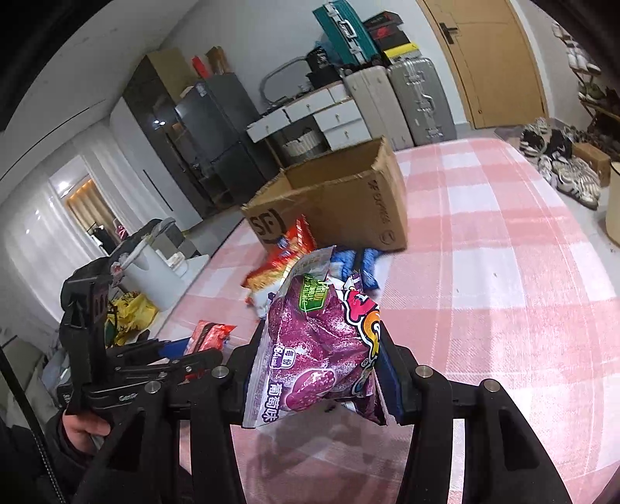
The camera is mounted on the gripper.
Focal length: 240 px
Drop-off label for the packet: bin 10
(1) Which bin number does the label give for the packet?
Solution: The label gives bin 10.
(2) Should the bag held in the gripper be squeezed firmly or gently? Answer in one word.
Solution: Gently
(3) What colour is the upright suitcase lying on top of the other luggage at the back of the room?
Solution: Teal
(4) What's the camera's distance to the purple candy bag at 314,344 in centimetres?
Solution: About 9.9 cm.
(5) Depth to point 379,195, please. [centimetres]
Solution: About 25.0 cm.
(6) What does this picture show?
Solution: A black gripper holds a snack bag over a table with a checked cloth, with other packets and a cardboard box behind it and furniture and luggage in the background.
